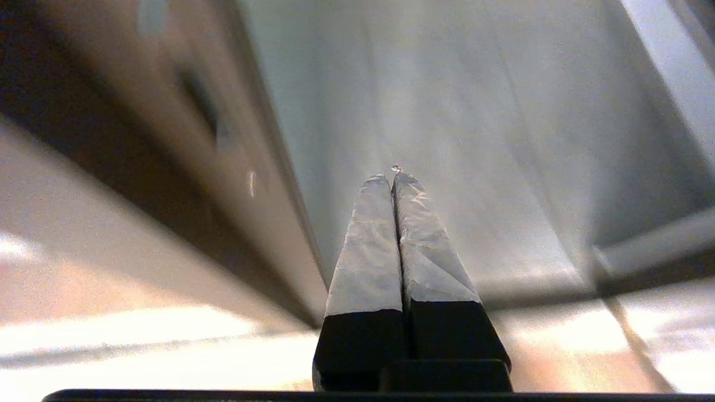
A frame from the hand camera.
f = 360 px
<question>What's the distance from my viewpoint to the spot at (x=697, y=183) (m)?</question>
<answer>1.35 meters</answer>
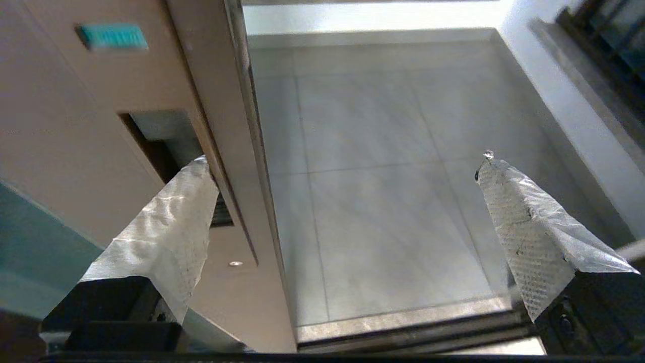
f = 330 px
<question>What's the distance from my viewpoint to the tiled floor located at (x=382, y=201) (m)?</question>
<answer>1.34 meters</answer>
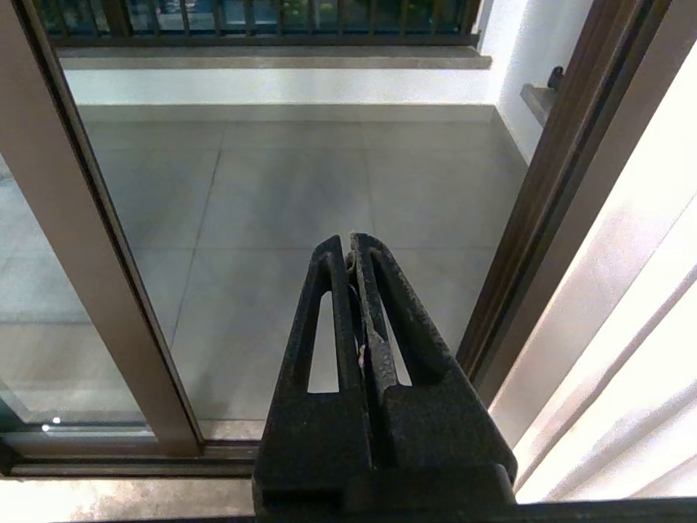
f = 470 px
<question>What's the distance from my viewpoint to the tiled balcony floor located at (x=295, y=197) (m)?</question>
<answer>1.70 meters</answer>
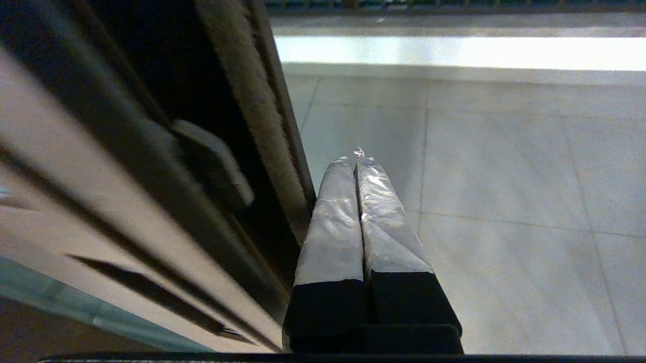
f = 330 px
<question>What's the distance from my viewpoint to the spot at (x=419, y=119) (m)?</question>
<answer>1.54 meters</answer>
